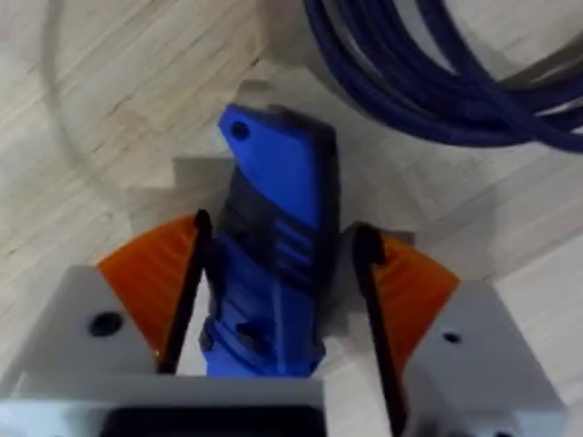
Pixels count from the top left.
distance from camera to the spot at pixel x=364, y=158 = 192 mm
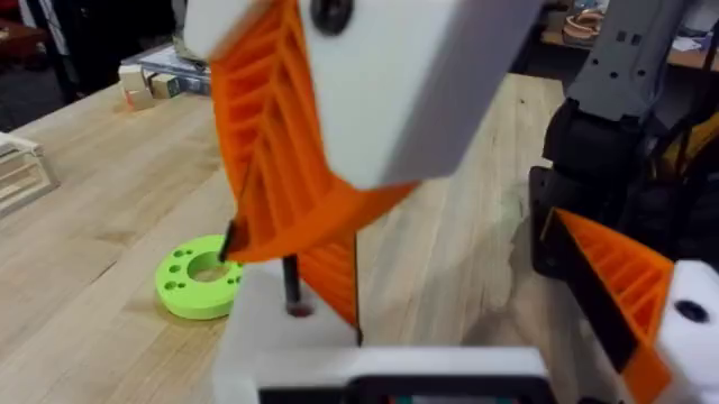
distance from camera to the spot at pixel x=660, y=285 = 149 mm
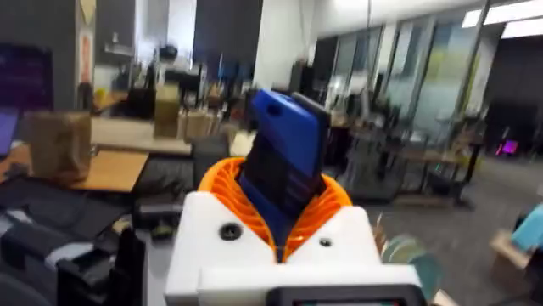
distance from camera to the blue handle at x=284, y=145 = 168 mm
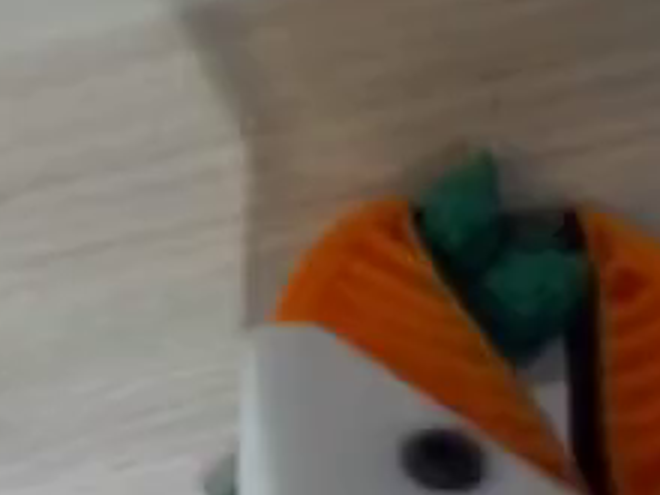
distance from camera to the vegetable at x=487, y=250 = 199 mm
